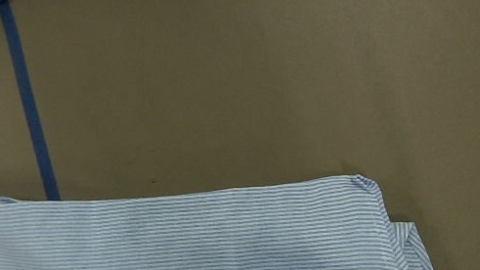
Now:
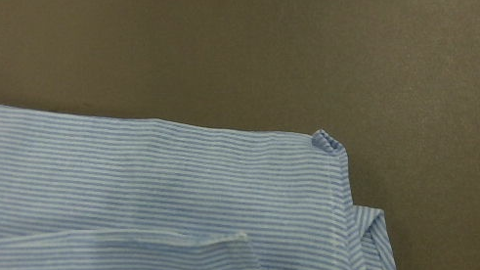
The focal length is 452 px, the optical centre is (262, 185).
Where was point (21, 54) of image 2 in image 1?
[86, 129]
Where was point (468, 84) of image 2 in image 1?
[423, 33]
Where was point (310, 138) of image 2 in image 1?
moved
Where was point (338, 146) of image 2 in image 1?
moved
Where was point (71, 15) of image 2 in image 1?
[110, 85]
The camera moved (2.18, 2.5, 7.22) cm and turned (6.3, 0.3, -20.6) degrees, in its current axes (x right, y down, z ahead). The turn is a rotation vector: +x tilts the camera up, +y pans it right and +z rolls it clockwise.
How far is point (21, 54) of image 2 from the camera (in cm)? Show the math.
Same point in image 1: (86, 129)
Lens distortion: small
Without the rotation = (86, 129) rotated by (-6.3, -0.3, 20.6) degrees = (108, 120)
Disparity in x = 108 - 21 = 87 px
Pixels from centre = 108 - 262 = -154 px
Depth = (focal length * move right - pixels from centre * move ahead) / disparity = (452 * 2.18 - (-154) * 7.22) / 87 = (985.36 - (-1111.88)) / 87 = 2097.24 / 87 = 24.1 cm
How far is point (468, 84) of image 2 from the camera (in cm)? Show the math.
Same point in image 1: (423, 33)
Lens distortion: small
Without the rotation = (423, 33) rotated by (-6.3, -0.3, 20.6) degrees = (450, 149)
Disparity in y = 149 - 84 = 65 px
Pixels from centre = 149 - 185 = -36 px
Depth = (focal length * move down - pixels from centre * move ahead) / disparity = (452 * 2.5 - (-36) * 7.22) / 65 = (1130 - (-259.92)) / 65 = 1389.92 / 65 = 21.4 cm
